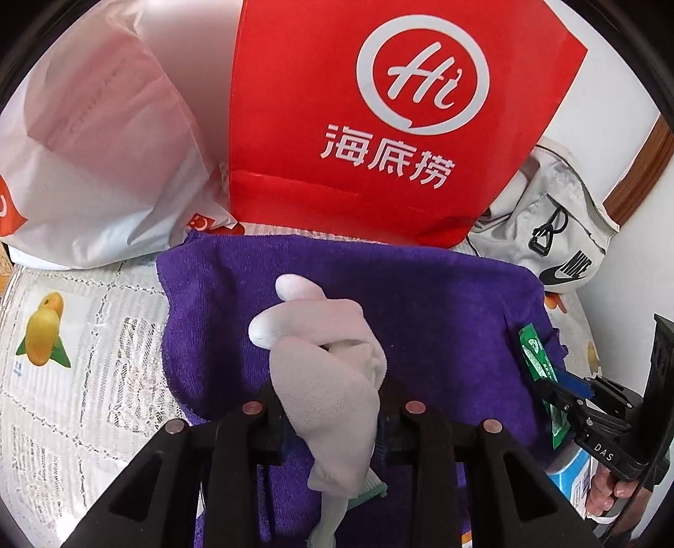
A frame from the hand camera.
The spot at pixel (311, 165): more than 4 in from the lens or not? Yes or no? yes
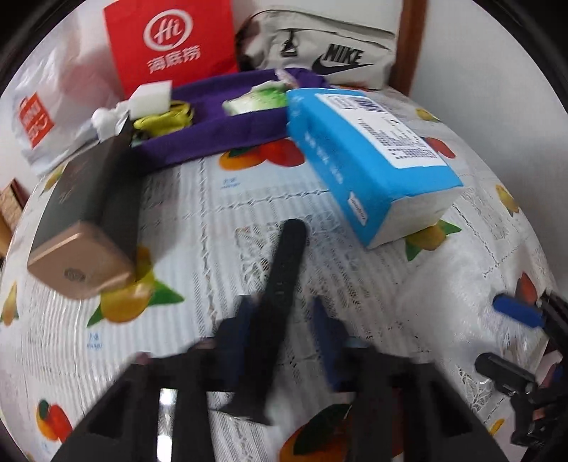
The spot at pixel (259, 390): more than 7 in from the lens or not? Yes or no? no
